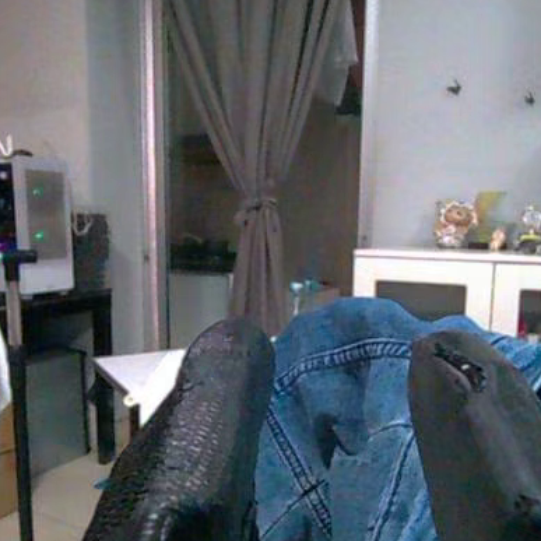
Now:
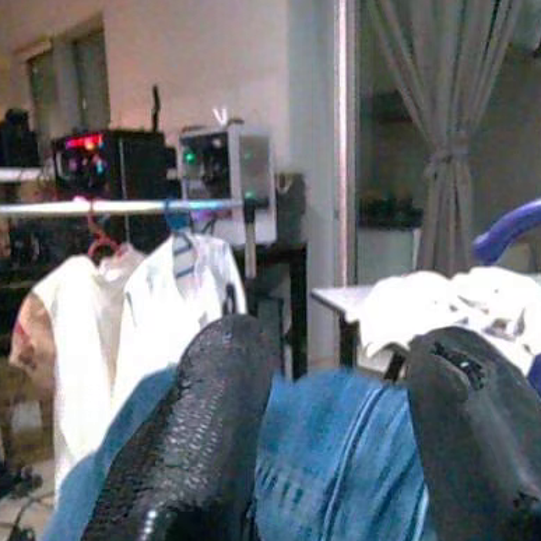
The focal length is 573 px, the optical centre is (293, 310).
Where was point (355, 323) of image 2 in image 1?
[135, 406]
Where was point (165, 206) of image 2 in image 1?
out of view
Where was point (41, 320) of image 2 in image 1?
out of view
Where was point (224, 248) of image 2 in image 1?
out of view
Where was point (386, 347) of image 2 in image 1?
hidden
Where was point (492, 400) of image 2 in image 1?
on the gripper
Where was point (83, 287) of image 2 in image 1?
out of view
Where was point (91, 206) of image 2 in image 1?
out of view
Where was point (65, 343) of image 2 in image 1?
out of view
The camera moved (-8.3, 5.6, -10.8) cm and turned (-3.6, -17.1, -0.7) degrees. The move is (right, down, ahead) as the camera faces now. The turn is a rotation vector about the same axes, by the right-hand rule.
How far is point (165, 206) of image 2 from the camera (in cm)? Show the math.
In image 1: out of view, so can't triangulate
Depth: about 112.5 cm
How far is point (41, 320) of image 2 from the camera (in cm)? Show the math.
In image 1: out of view, so can't triangulate
Depth: about 102.7 cm
